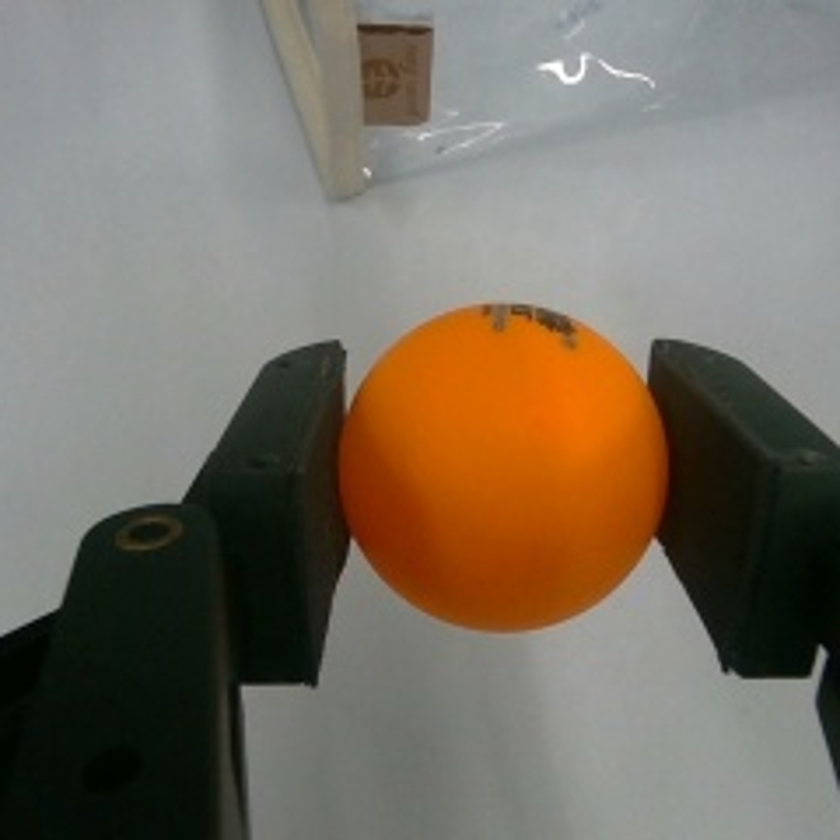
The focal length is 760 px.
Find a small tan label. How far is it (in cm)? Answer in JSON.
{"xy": [397, 43], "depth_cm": 17.3}
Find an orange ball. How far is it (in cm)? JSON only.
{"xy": [502, 439], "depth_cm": 8.9}
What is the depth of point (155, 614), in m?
0.063
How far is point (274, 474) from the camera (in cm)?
7.7
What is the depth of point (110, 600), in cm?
6.5
